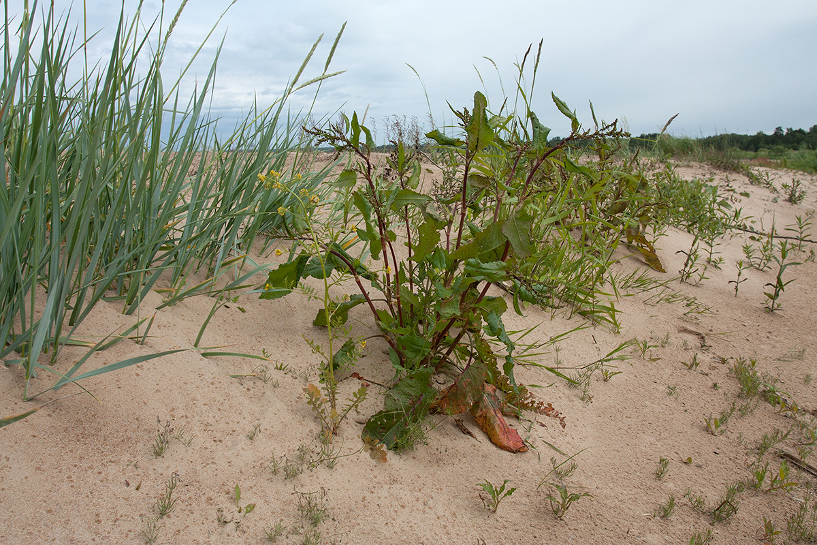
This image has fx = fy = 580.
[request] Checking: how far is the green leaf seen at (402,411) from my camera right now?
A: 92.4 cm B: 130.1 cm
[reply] A
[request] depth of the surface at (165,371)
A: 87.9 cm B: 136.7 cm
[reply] A
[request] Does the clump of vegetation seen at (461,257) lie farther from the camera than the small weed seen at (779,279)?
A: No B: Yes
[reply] A
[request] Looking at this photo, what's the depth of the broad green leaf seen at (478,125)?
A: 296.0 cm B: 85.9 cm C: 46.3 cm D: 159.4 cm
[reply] B
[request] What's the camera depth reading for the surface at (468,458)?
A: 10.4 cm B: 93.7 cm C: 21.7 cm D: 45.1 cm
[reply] B
